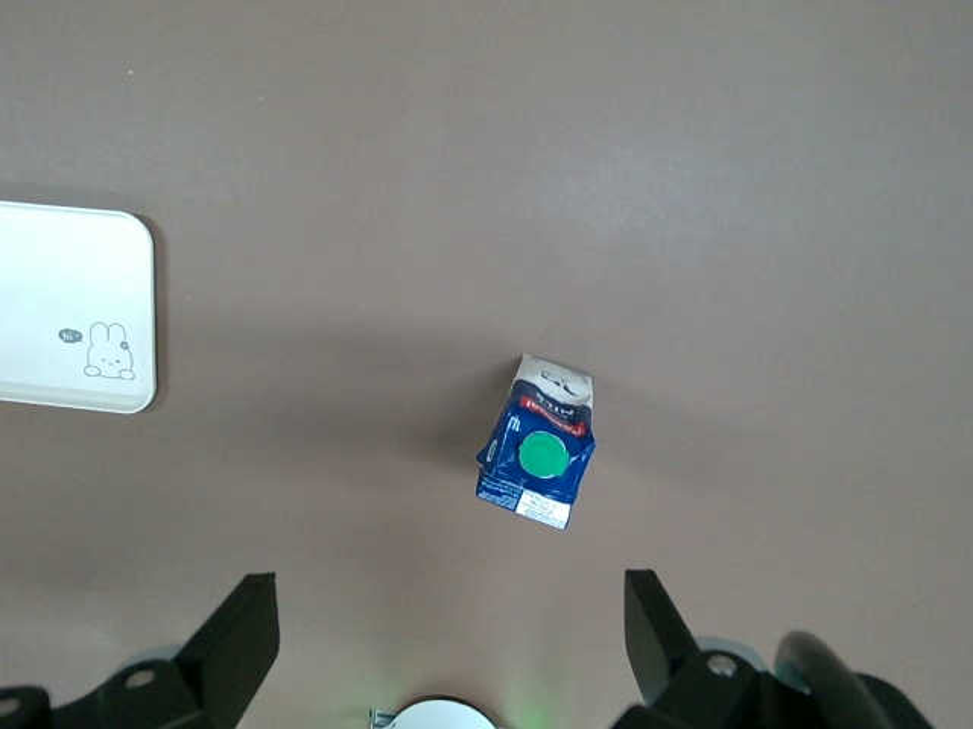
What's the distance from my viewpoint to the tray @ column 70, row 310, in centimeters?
64.2 cm.

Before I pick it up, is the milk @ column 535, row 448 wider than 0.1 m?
No.

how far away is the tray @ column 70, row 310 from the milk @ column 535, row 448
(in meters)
0.556 m.

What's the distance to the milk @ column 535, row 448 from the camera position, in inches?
16.5 in.

